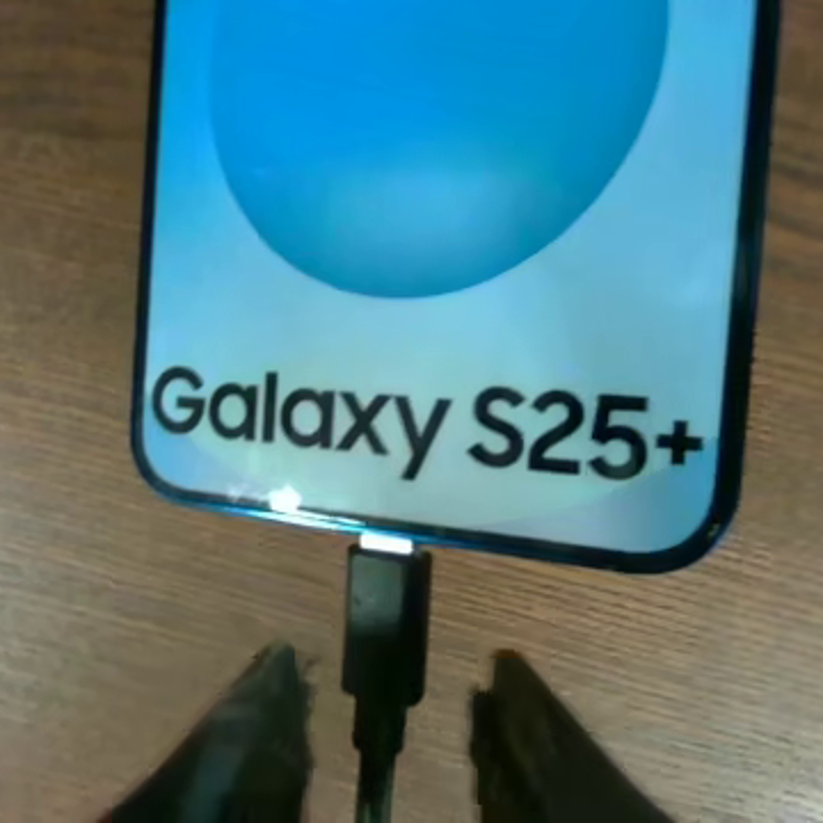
(1) Based on the wrist camera, what up or down move of the end effector aligns it with the phone at <458, 172>?
Solution: 61 millimeters up.
(2) fingertips to the black connector at <387, 629> under 30 millimeters? Yes or no?
Solution: Yes.
(3) How far does the hand need to go straight ahead to be even with the phone at <458, 172>?
Solution: 12 millimeters.
(4) How far must the arm move sideways so the gripper is aligned with the phone at <458, 172>?
Solution: 7 millimeters to the right.
